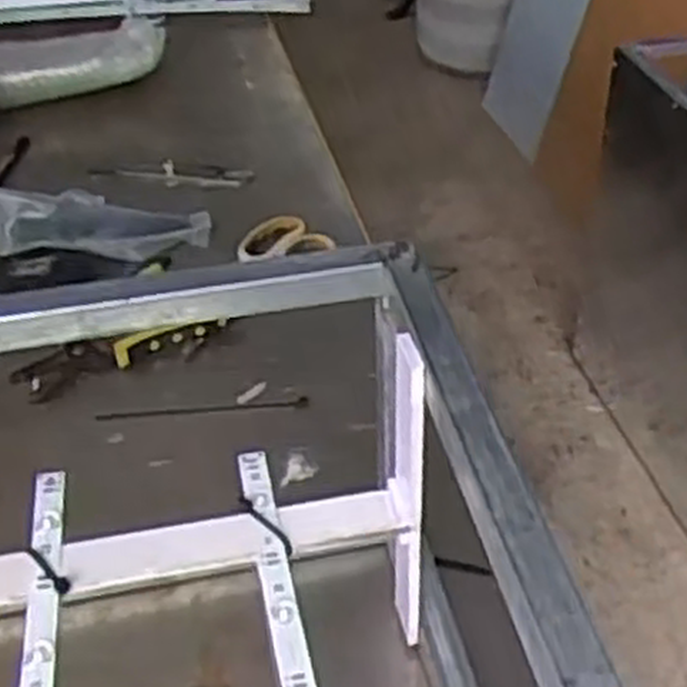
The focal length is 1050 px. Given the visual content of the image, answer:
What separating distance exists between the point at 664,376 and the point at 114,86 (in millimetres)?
1174

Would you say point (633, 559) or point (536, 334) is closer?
point (633, 559)

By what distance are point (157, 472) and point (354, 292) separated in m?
0.248

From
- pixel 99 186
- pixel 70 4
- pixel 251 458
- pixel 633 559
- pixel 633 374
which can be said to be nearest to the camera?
pixel 251 458

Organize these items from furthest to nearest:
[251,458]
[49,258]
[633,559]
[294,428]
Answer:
[633,559]
[49,258]
[294,428]
[251,458]

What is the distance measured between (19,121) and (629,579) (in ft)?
3.408

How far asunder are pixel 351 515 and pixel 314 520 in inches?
0.73

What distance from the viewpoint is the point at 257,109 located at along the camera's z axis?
108.9 centimetres

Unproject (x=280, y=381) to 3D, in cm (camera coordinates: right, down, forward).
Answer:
(-4.5, 2.7, 75.1)

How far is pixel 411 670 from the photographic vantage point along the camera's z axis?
1.879 feet

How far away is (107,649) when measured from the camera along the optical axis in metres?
0.590

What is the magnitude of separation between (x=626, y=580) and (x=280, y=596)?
1154 millimetres

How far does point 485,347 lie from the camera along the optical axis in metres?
1.969

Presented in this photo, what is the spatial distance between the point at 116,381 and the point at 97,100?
17.11 inches

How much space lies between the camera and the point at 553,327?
198.9 centimetres

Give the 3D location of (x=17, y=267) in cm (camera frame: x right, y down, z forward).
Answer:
(-24.8, -5.8, 80.8)

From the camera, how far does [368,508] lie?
52.8 centimetres

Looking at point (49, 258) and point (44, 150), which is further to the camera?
point (44, 150)

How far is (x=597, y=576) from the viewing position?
1.530 m

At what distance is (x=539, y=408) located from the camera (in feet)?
6.016

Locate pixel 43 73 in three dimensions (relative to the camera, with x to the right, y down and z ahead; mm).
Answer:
(-302, -272, 1064)

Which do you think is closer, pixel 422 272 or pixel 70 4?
pixel 422 272

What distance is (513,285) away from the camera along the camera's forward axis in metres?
2.100
